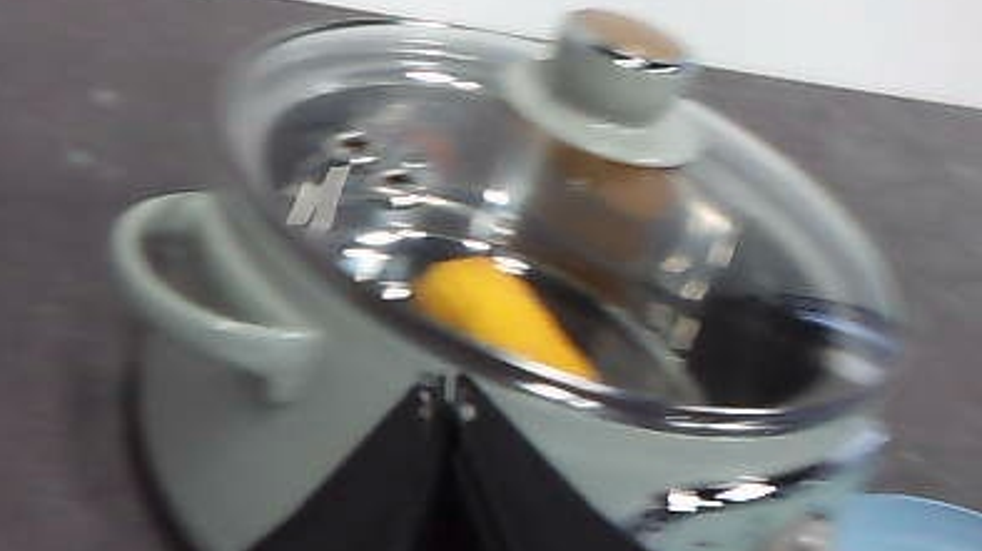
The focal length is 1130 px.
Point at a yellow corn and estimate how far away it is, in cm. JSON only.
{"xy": [502, 315], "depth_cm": 39.9}
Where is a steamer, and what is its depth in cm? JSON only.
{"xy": [252, 405], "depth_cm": 31.5}
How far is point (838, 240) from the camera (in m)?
0.430
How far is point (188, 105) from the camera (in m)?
0.647
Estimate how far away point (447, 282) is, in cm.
41.6
